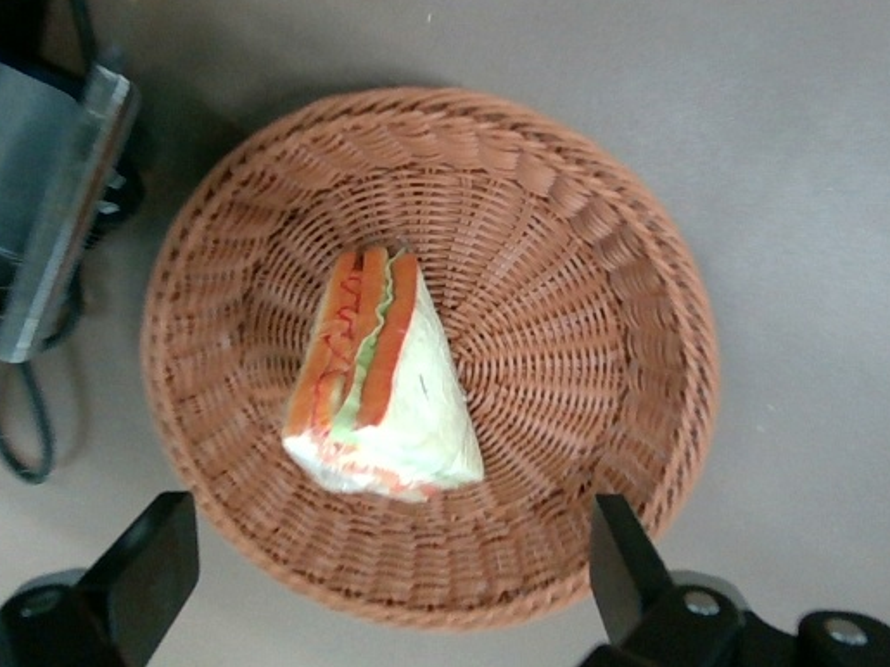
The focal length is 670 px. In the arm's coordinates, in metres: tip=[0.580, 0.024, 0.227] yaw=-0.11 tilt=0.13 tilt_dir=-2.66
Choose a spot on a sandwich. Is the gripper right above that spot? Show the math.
Sandwich: at (384, 386)
Spot straight below the gripper: (464, 296)
Error right in the picture ≈ -0.025 m
Error up in the picture ≈ -0.014 m
Picture right, in the arm's axes = (cos(yaw), sin(yaw)) = (cos(-0.11), sin(-0.11)) = (0.994, -0.110)
Picture up, in the arm's axes = (-sin(yaw), cos(yaw)) = (0.110, 0.994)
Move = error right × picture right + error up × picture up = -0.025 × (0.994, -0.110) + (-0.014) × (0.110, 0.994) = (-0.026, -0.011) m
Target = tip + move = (0.580, 0.024) + (-0.026, -0.011) = (0.554, 0.013) m
Length of the move = √((-0.026)² + (-0.011)²) = 0.028 m
Lined up (within 0.02 m)? 0.028 ≥ 0.02, so no
